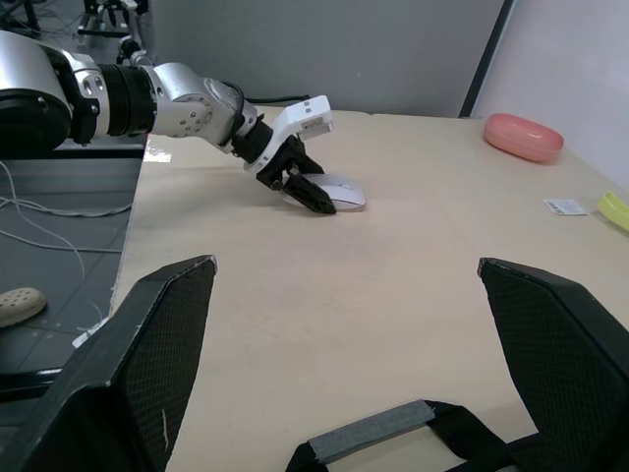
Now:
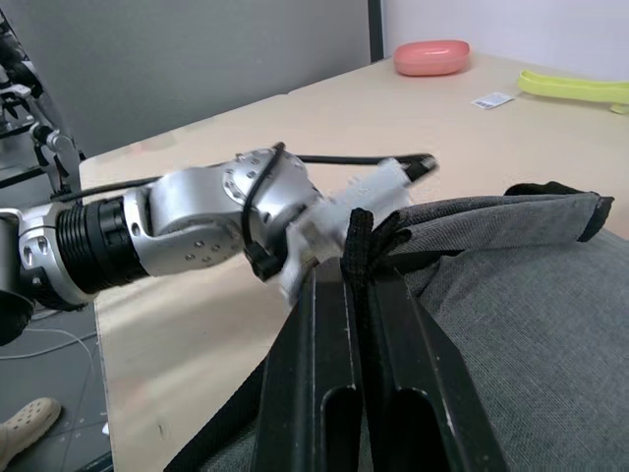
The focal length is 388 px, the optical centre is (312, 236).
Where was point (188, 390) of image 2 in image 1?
hidden
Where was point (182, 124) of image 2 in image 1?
[262, 102]
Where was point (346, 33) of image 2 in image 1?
[450, 80]
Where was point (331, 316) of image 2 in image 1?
on the gripper
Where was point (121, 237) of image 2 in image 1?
moved
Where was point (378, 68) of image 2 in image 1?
[466, 125]
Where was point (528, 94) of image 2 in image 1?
[602, 216]
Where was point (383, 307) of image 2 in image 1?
on the gripper
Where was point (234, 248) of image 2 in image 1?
moved
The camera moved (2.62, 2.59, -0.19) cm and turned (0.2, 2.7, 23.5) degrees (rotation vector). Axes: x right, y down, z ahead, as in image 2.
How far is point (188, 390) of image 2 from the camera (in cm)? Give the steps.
In image 1: hidden, so can't triangulate
Depth by eye: about 26.9 cm
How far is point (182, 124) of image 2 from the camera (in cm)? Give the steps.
In image 1: (262, 102)
Lens distortion: small
Without the rotation = (262, 102) rotated by (-0.2, -2.7, -23.5) degrees = (194, 137)
Shift in y = 137 - 124 = 13 px
Pixels from centre = 137 - 236 = -99 px
Depth = (focal length * move down - pixels from centre * move ahead) / shift = (388 * 2.59 - (-99) * (-0.19)) / 13 = (1004.92 - 18.81) / 13 = 986.11 / 13 = 75.9 cm
